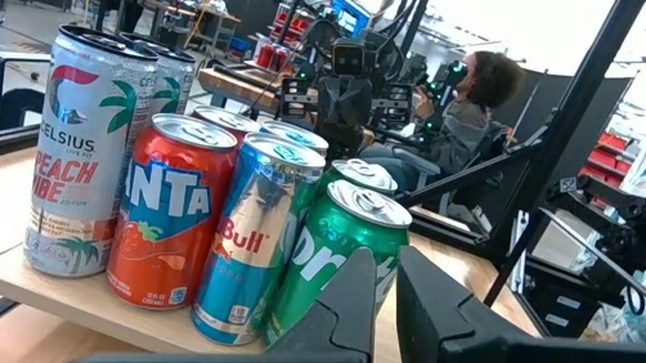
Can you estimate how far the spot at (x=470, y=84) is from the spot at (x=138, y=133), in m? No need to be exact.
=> I'd say 2.0 meters.
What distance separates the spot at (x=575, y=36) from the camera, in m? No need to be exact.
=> Looks like 4.4 meters.
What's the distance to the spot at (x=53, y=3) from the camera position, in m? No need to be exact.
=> It's roughly 5.4 meters from the lens.
